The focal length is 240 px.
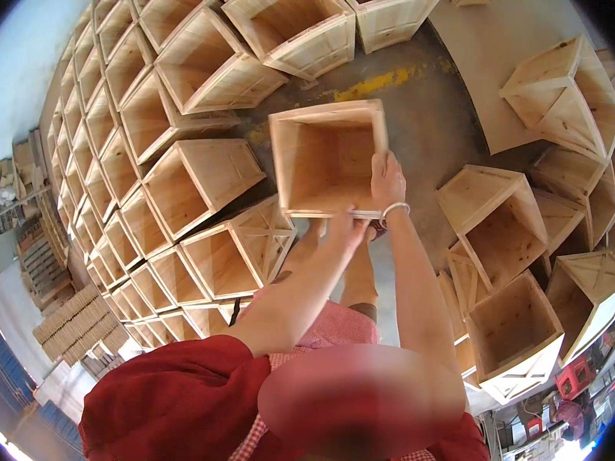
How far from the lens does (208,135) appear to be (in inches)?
30.56

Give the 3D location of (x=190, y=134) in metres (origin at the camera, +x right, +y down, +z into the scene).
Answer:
(-0.394, -0.328, 0.686)

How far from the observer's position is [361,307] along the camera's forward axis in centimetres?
59.0

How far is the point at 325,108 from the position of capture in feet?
1.506

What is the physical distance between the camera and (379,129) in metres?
0.434

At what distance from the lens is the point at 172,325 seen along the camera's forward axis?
3.366 ft

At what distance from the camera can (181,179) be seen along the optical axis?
2.688 ft

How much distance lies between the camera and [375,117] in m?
0.423

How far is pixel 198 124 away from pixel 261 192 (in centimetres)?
44.7

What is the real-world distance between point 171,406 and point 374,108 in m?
0.523

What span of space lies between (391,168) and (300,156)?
304mm

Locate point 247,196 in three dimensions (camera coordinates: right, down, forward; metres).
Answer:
(-0.263, -0.152, 1.023)

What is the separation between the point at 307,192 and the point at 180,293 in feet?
2.519

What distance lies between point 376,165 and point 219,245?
2.192ft

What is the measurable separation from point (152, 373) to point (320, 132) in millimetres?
800

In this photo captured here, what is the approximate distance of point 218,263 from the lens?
856 mm

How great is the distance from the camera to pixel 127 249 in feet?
3.143

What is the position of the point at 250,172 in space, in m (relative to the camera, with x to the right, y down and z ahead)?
(-0.228, -0.232, 0.910)
